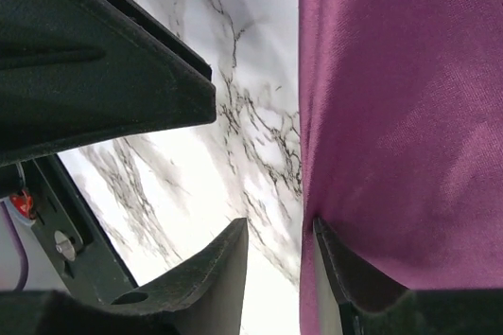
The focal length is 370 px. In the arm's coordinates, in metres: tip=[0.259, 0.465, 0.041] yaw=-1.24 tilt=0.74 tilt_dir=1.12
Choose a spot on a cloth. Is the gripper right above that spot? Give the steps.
Cloth: pixel (448, 58)
Going straight down, the gripper lands at: (308, 205)
Error right in the picture ~ 0.052 m
Error up in the picture ~ 0.066 m
Picture right, in the arm's axes = (cos(yaw), sin(yaw)) = (cos(-1.24), sin(-1.24)) = (0.325, -0.946)
Picture up, in the arm's axes = (-sin(yaw), cos(yaw)) = (0.946, 0.325)
Move = error right * picture right + error up * picture up = 0.052 * (0.325, -0.946) + 0.066 * (0.946, 0.325) = (0.079, -0.028) m
Goal = tip + move = (0.259, 0.465) + (0.079, -0.028) = (0.338, 0.437) m
Length of the move = sqrt(0.079**2 + (-0.028)**2) = 0.084 m
Lined up (within 0.02 m)? 0.084 >= 0.02, so no
